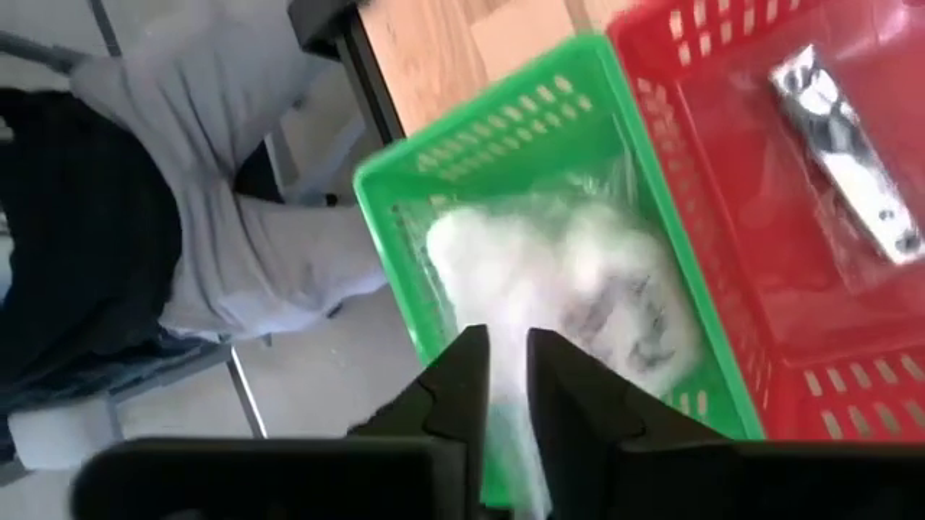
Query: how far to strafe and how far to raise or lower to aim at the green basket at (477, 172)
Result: The offset is 5 mm left and 18 mm up.
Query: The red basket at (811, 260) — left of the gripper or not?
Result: no
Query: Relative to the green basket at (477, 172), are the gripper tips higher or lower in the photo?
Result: In the photo, the gripper tips appear lower than the green basket at (477, 172).
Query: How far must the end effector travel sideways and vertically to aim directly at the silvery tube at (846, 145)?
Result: Adjust 117 mm right and 38 mm up.
